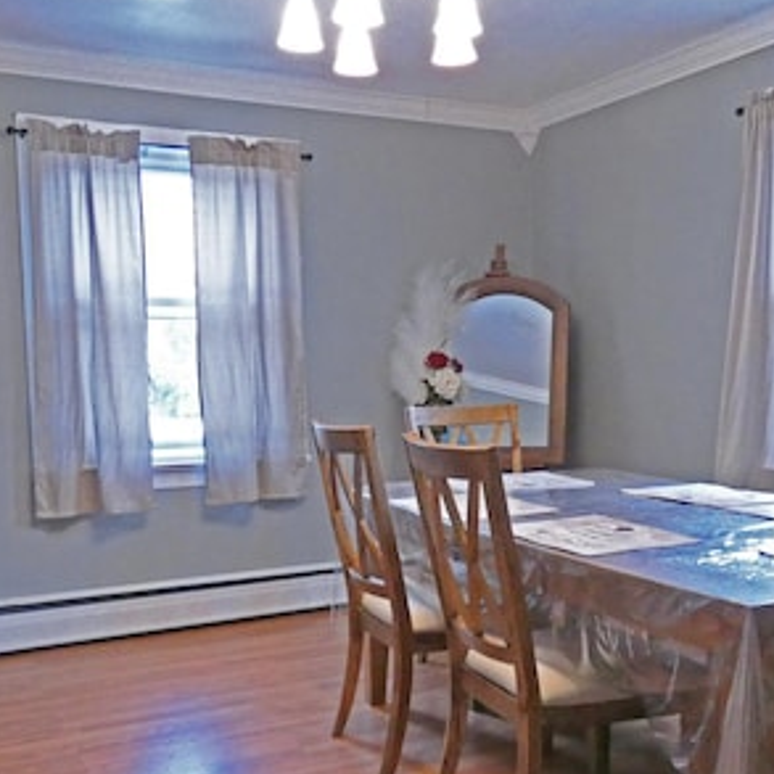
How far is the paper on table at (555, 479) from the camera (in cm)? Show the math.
Opposite edges: (505, 480), (593, 481)
Physical span ≈ 29.0 cm
Apparent span = √((593 − 505)² + (481 − 480)²) = 88 px
Focal length ≈ 1010 px
Depth = focal length × physical span ÷ apparent span = 1010 × 29.0 ÷ 88 = 332.8 cm
